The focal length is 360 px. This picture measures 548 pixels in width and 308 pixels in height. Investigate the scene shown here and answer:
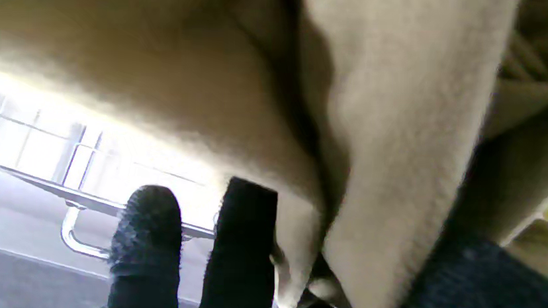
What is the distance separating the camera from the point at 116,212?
296mm

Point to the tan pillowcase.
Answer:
[381, 110]

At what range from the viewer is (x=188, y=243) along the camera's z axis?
0.302m

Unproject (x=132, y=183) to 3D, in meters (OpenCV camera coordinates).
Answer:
(-0.113, 0.024, 0.298)

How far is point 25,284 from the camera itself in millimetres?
281

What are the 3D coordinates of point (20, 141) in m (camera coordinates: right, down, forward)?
(-0.187, -0.008, 0.283)

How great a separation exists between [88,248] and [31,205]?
0.052 meters

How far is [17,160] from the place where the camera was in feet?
0.928

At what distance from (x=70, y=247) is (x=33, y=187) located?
53mm

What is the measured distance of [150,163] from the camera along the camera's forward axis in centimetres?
30.0

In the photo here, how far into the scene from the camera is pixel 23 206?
0.284m

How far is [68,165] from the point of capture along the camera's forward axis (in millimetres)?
289

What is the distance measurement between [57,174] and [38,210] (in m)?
0.031

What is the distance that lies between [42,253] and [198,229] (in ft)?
0.388

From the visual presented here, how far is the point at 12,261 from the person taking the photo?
0.280 m
